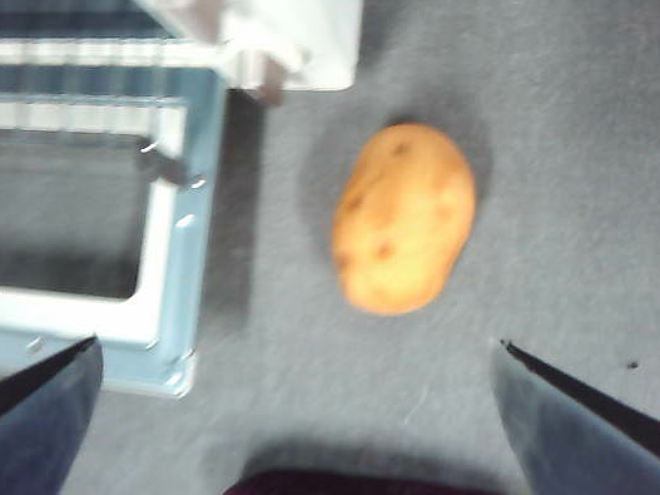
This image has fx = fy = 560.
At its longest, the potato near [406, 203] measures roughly 4 in.
